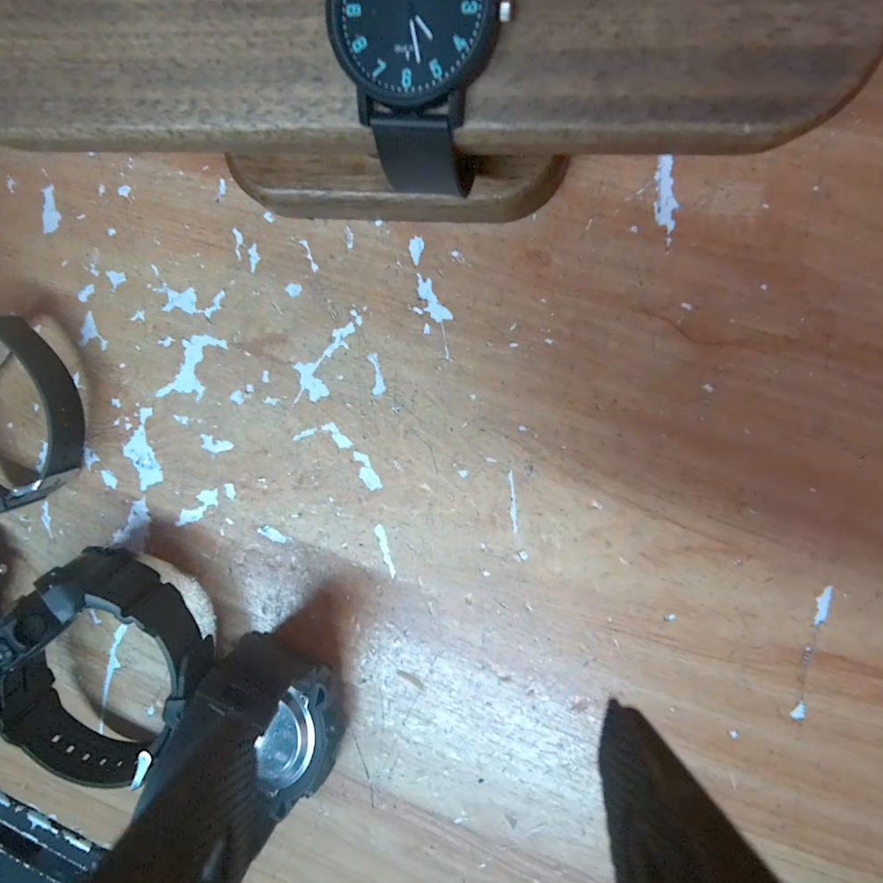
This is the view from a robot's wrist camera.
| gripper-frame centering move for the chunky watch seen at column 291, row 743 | Left: 0.049 m; down: 0.101 m. |
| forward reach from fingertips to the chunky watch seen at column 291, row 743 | 0.072 m. |
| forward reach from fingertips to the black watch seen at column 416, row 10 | 0.095 m. |
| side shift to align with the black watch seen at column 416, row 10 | Left: 0.005 m. |
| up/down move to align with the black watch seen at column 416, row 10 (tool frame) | Up: 0.101 m. |
